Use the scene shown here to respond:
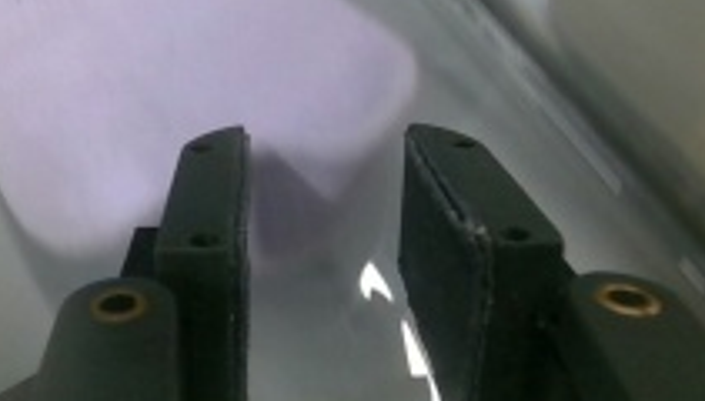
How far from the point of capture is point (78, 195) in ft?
0.414

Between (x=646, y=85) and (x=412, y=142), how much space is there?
7.0cm

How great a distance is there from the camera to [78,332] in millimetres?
62

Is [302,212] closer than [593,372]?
No

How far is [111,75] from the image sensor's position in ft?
0.482

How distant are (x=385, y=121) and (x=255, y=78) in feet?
0.095

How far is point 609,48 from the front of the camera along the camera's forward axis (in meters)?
0.150

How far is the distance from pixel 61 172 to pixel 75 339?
7.8 centimetres

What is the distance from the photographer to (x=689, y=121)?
0.141 metres

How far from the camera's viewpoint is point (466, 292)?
7.9 centimetres

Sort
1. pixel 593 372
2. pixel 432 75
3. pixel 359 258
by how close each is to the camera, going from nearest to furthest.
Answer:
1. pixel 593 372
2. pixel 359 258
3. pixel 432 75

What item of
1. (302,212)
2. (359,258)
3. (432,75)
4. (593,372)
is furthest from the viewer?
(432,75)

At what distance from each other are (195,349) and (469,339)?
2.8 cm

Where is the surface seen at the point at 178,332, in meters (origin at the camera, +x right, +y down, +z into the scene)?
(-0.015, 0.012, 0.064)

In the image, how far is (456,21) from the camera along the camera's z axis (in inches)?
6.74

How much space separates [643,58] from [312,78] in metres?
0.062

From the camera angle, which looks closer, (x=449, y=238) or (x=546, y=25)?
(x=449, y=238)

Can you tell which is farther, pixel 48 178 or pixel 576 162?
pixel 576 162

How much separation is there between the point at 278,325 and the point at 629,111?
0.273 feet

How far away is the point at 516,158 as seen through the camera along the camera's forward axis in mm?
155

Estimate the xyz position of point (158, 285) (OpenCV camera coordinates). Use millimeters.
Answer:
(-19, 8, 68)

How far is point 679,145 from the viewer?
0.147 metres

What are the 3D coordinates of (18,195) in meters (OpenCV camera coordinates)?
(-0.063, -0.001, 0.130)
